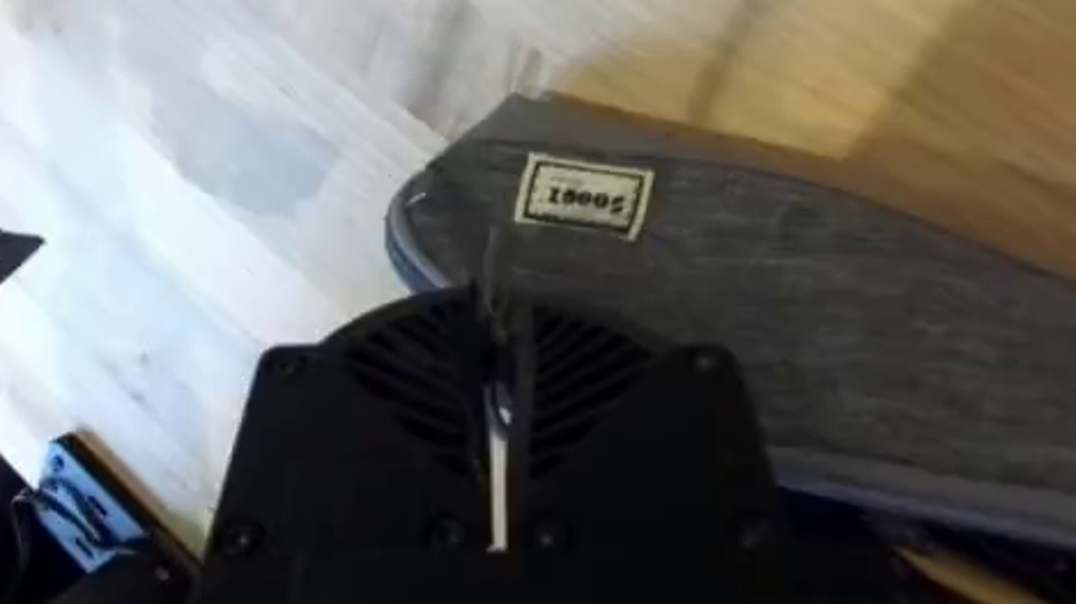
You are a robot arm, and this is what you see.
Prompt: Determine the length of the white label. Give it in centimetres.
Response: 3.4 centimetres

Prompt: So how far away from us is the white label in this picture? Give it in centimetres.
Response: 22.8 centimetres

